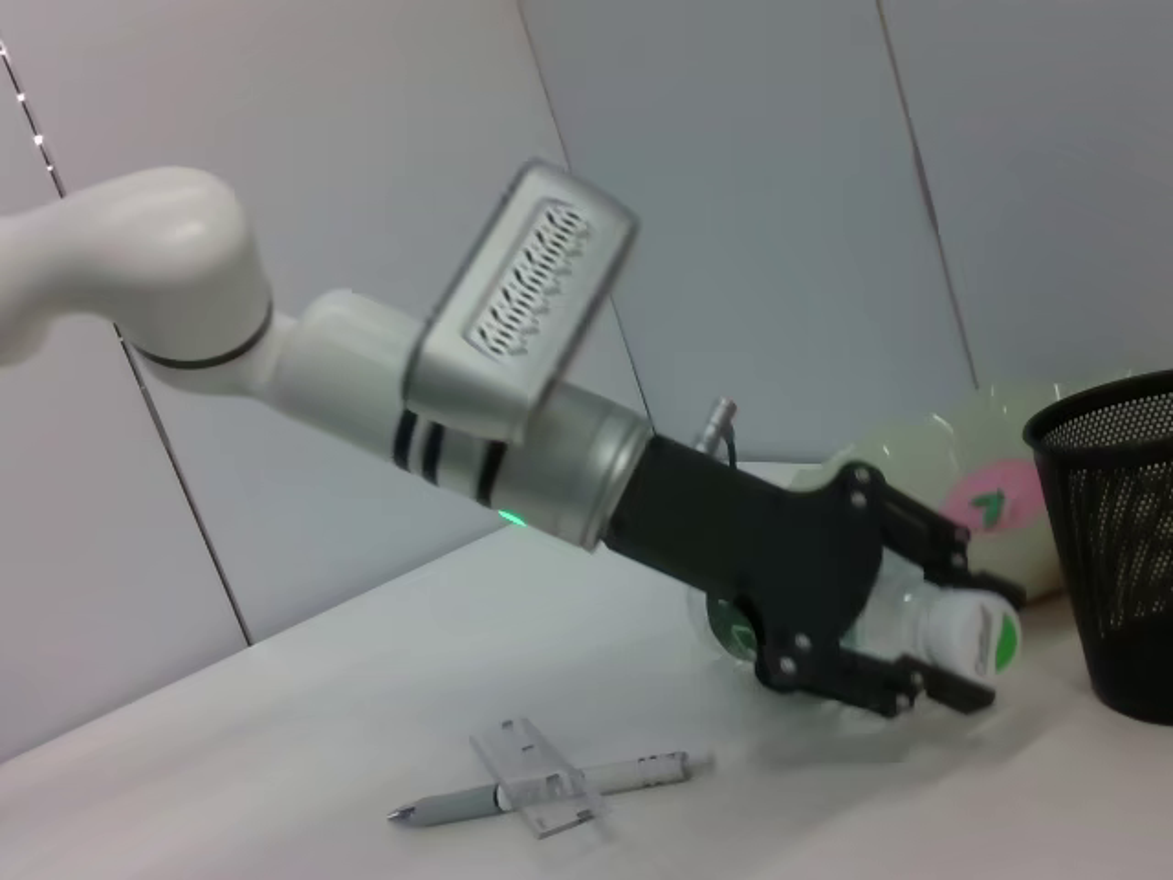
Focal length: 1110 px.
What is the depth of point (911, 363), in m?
0.728
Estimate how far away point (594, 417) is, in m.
0.377
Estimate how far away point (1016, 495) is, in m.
0.492
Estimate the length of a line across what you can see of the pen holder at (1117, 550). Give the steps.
Physical size ≈ 11.4 cm
Opposite edges: (1097, 387), (1097, 693)
Size in the image = 693 - 387 = 306 px
